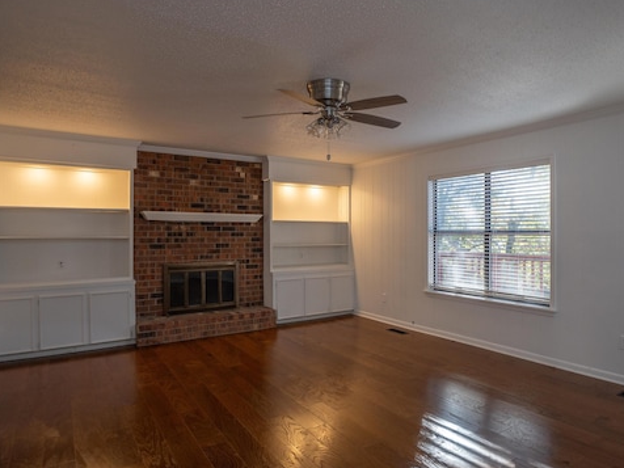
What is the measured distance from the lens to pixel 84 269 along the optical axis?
535 cm

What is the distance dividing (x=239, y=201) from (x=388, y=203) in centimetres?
216

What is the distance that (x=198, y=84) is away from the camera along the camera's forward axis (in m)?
3.20

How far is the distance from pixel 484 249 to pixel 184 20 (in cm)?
392

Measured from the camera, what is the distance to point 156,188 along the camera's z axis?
18.6 ft

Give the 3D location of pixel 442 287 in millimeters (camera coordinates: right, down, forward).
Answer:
(1685, 689, 5387)

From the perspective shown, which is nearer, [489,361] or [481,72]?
[481,72]

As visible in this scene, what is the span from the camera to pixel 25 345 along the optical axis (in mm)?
4735

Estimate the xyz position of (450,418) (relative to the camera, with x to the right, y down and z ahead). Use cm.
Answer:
(100, 132, 302)

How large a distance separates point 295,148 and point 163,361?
2931 millimetres

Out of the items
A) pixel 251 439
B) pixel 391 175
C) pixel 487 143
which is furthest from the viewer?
pixel 391 175

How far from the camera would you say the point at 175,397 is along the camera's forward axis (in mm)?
3565

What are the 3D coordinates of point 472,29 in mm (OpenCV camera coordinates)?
(878, -1116, 2239)

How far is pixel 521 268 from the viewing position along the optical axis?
445 centimetres

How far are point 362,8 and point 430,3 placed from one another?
33 cm

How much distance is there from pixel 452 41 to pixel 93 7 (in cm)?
189

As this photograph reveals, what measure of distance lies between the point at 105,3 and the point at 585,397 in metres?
4.17

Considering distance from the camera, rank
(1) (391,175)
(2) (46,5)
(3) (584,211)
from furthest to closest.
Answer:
(1) (391,175), (3) (584,211), (2) (46,5)

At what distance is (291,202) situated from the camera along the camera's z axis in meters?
6.85

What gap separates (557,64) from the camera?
268 cm

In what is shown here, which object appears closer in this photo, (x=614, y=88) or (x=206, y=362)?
(x=614, y=88)

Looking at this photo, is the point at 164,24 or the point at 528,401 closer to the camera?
the point at 164,24

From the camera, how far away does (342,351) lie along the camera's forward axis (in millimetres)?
4775
